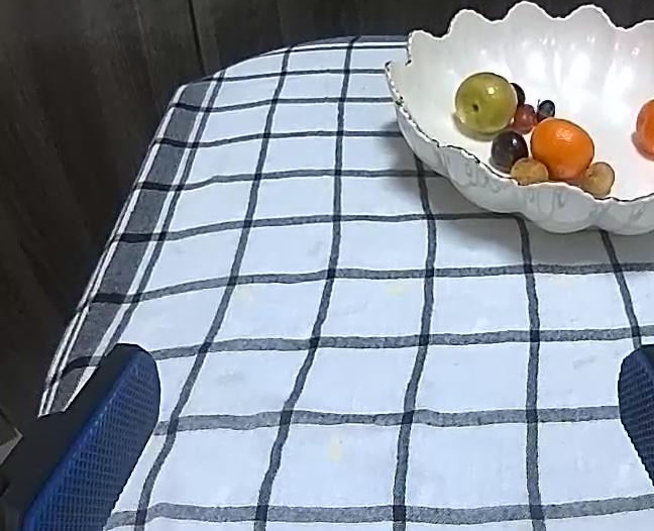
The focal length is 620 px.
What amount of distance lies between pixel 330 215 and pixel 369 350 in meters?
0.12

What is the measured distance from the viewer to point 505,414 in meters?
0.30

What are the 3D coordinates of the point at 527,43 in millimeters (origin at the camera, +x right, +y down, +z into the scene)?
(179, -196, 510)

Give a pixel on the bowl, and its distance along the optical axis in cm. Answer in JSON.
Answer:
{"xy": [572, 138], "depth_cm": 39.7}

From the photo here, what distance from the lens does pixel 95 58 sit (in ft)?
1.84

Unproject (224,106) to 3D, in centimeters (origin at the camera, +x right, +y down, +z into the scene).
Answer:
(-9.4, -14.1, 54.1)

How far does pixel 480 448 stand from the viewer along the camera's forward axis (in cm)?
28.9

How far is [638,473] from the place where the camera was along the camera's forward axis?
264 millimetres

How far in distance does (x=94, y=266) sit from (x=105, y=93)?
0.677 ft

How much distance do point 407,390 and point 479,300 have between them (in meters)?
0.08

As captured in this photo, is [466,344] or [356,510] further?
[466,344]

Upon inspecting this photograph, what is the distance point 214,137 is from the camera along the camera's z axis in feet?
1.66

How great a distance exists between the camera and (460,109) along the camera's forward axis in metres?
0.46

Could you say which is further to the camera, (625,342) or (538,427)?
(625,342)

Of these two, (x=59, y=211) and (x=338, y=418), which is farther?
(x=59, y=211)

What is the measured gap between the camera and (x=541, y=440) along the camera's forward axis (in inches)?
11.34

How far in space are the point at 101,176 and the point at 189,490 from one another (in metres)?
0.44

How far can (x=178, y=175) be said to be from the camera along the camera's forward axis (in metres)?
0.47
